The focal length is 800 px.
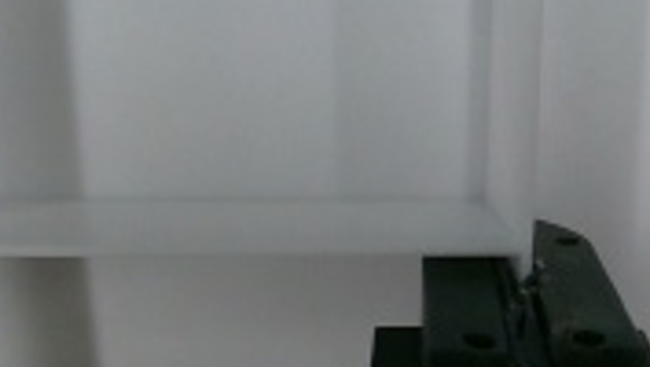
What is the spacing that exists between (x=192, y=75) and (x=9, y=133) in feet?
0.12

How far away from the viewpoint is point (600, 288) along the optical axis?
0.09 metres

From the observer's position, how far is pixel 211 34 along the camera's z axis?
0.14 metres

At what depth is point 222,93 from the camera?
5.55 inches

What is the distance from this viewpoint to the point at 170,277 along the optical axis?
149mm

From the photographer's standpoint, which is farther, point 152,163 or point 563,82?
point 152,163

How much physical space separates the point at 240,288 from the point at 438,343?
7.1 centimetres

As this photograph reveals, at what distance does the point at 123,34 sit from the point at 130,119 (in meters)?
0.01

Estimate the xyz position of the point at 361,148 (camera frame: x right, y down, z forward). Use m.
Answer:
(0.007, -0.006, 0.138)

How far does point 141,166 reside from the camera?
0.485 feet

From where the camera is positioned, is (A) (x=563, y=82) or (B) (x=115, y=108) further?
(B) (x=115, y=108)

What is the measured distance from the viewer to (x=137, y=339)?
154 millimetres

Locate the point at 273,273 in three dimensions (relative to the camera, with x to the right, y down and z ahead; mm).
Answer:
(-9, 16, 143)

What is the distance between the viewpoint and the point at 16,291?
156mm

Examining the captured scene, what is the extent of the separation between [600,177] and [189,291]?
7.7cm

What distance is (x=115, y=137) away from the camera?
0.485ft

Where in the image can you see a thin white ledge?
(152, 233)
